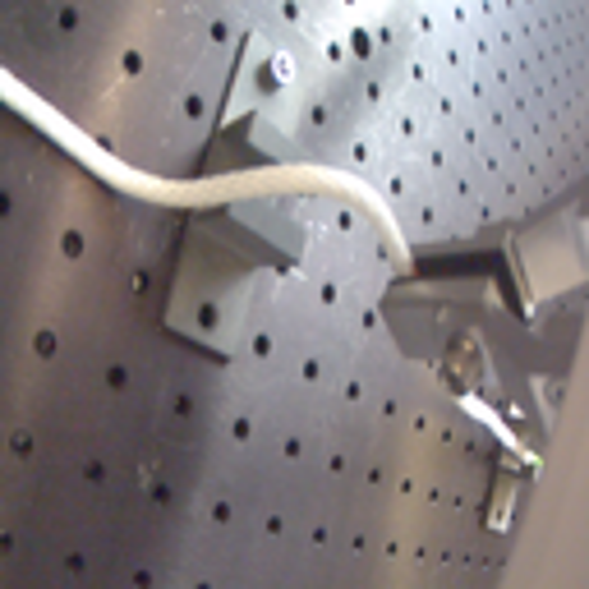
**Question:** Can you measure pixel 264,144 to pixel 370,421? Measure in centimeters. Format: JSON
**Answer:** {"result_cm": 11.3}

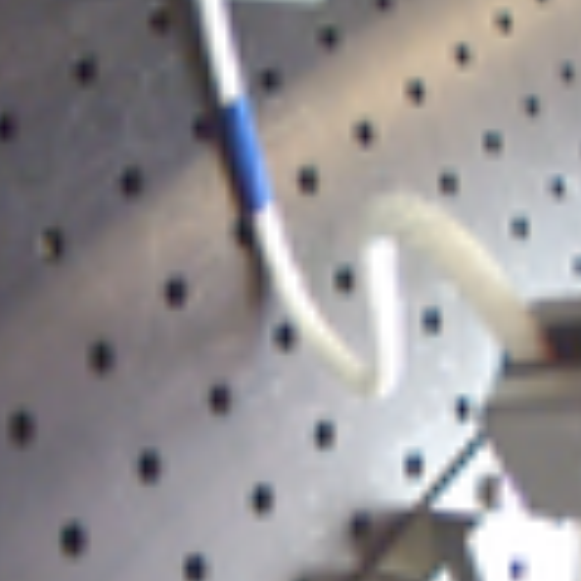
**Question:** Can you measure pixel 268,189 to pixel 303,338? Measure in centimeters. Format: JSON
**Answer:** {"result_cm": 3.4}

